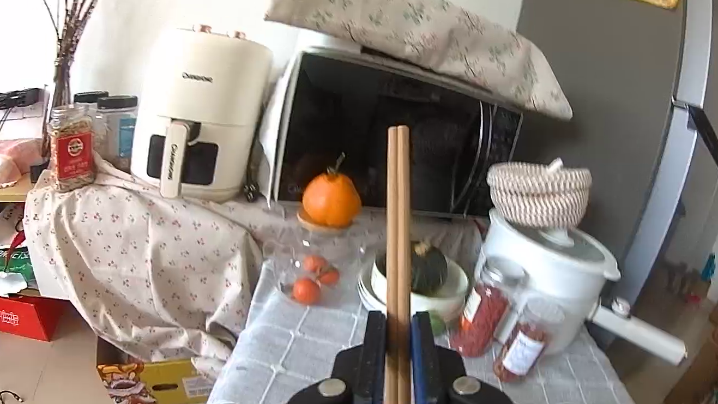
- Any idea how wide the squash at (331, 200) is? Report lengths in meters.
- 0.075 meters
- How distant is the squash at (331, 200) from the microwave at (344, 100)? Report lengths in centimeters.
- 16.9 centimeters
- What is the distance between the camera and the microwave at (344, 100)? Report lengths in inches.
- 19.0 inches
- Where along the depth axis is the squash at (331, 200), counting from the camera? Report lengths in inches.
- 17.2 inches
